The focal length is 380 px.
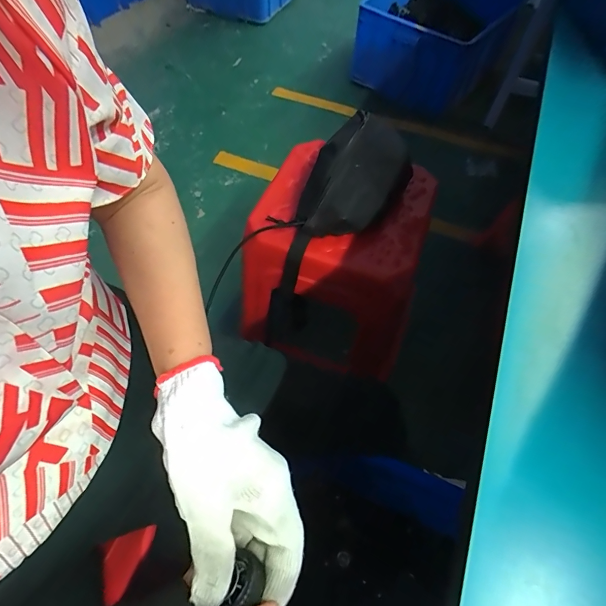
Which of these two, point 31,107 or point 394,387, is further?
point 394,387

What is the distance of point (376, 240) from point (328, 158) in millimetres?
143

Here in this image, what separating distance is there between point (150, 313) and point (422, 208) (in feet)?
1.66

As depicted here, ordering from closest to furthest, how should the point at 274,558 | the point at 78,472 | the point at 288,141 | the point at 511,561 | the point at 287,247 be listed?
the point at 274,558
the point at 78,472
the point at 287,247
the point at 511,561
the point at 288,141

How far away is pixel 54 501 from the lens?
25.0 cm

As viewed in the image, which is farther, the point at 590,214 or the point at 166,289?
the point at 590,214

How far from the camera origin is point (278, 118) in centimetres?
161.9

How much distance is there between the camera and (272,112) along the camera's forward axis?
1.65 m

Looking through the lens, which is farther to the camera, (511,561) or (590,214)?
(511,561)

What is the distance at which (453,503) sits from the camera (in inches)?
26.52

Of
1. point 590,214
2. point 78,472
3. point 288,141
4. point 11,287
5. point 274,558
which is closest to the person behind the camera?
point 11,287

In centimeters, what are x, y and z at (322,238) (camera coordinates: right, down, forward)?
(2.9, -9.6, 56.6)

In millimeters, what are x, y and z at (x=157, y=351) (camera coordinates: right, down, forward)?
(-105, 35, 273)

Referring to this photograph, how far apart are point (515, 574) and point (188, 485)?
0.69 m

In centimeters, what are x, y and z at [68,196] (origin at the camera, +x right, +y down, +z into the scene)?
(-12.1, -5.5, 19.6)

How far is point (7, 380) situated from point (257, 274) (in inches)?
17.94

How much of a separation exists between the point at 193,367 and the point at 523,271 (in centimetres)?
46.0

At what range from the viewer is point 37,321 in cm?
17.9

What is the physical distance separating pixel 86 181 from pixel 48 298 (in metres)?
0.07

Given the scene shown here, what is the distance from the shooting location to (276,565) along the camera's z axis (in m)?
0.23

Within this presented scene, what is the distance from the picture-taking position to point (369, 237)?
23.27 inches

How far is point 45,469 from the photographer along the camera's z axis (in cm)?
24.1

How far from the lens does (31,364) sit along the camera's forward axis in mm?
185
